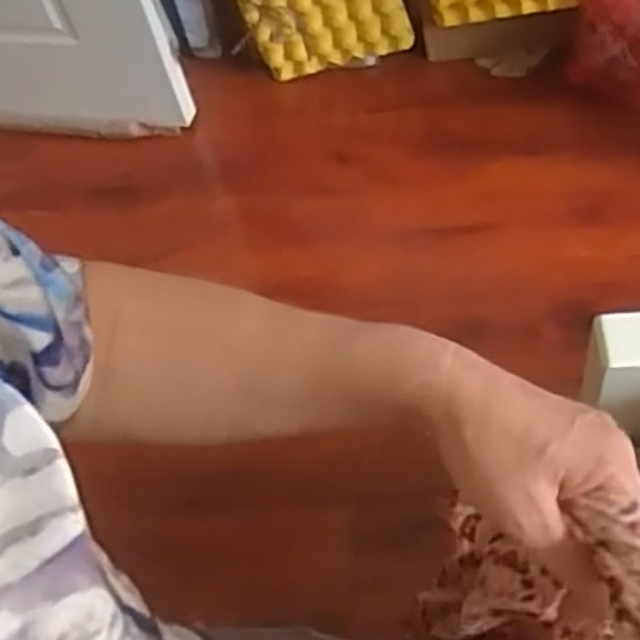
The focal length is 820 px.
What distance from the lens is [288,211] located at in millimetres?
1480

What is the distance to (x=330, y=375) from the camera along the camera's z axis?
396 millimetres

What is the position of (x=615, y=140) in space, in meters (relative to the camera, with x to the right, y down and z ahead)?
(0.518, -0.312, 1.350)

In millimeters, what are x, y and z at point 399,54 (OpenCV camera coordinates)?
(150, -510, 1516)

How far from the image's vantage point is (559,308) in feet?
4.25

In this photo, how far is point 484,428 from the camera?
0.37m

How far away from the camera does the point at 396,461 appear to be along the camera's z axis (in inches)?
43.00

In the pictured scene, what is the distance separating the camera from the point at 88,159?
156.4cm

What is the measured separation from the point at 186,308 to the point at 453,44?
126.1 cm

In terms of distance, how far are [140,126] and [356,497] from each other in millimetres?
818

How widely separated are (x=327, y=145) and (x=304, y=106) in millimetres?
136

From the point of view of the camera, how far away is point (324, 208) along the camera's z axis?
4.745ft

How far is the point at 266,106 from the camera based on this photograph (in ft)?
5.19

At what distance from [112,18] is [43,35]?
0.13m

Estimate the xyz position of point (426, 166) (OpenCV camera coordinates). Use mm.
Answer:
(189, -273, 1422)

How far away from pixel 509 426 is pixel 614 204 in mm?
1035

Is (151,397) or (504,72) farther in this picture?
(504,72)

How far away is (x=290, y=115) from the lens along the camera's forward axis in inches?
62.03

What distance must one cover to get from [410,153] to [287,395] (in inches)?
43.20
